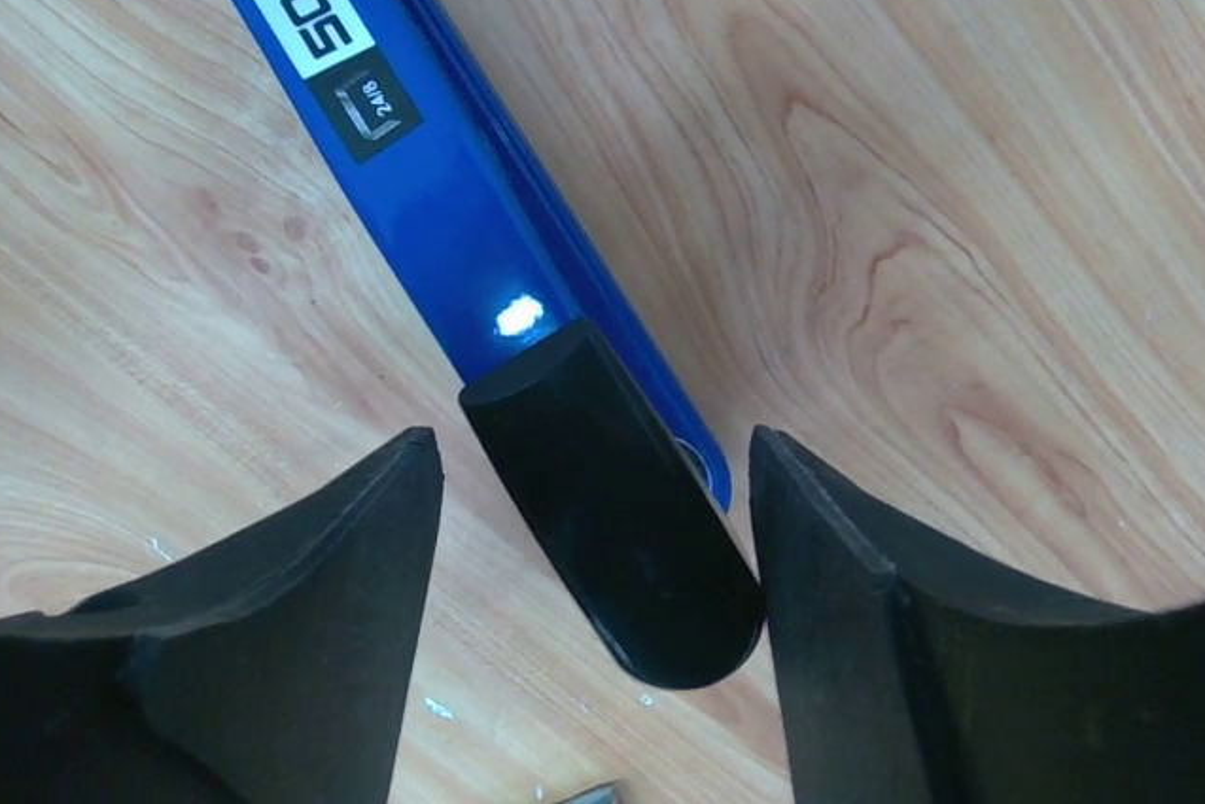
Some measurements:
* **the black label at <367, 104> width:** 0.012 m
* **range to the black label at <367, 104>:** 0.128 m
